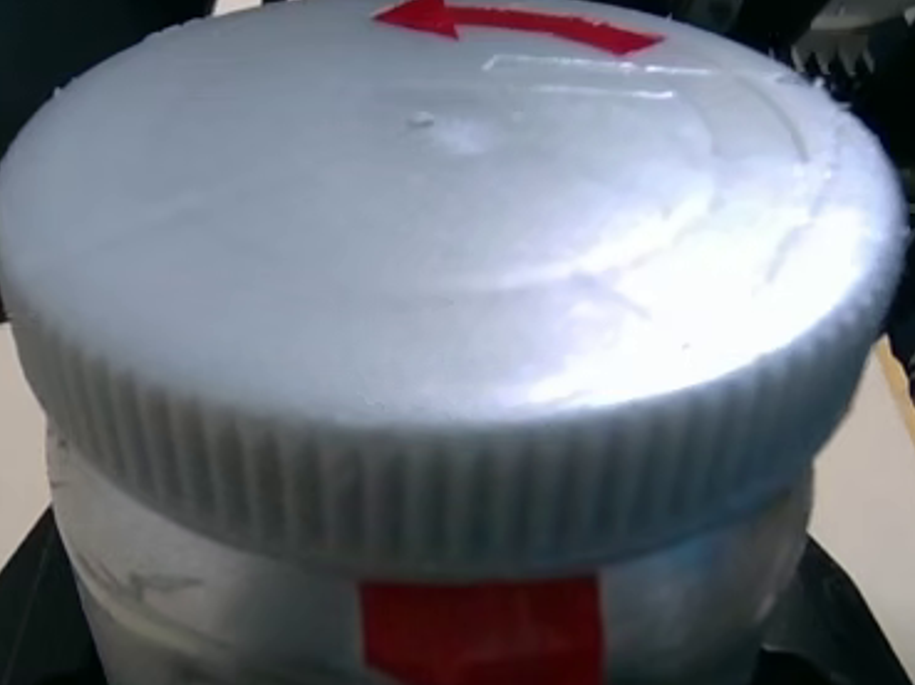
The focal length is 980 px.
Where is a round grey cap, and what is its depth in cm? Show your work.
Position in the image: (395, 284)
Edge pixels: (1, 282), (893, 282)
Size in pixels = 893 - 1 = 892 px
Real size ≈ 5.5 cm
Depth = focal length × real size / size in pixels = 980 × 5.5 / 892 = 6.0 cm
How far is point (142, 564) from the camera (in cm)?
6.6
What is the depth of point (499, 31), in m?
0.081
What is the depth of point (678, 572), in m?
0.060
